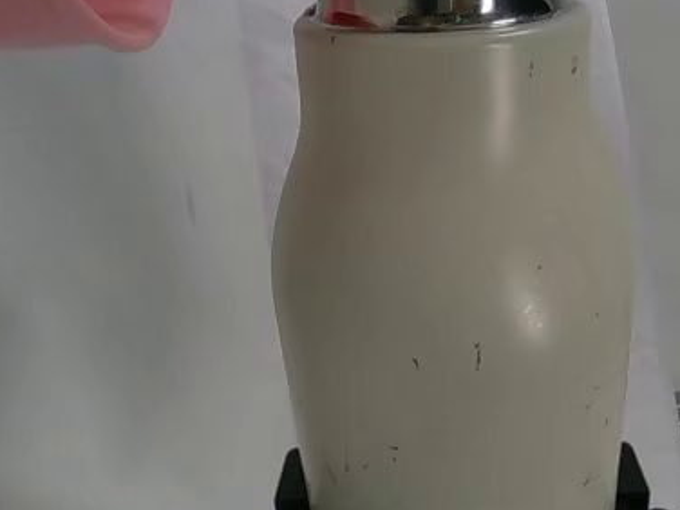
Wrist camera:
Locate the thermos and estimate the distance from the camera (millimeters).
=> 456,333, 117 millimetres
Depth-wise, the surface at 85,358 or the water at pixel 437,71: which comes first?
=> not visible
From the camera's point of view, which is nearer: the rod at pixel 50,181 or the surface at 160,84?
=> no rod visible
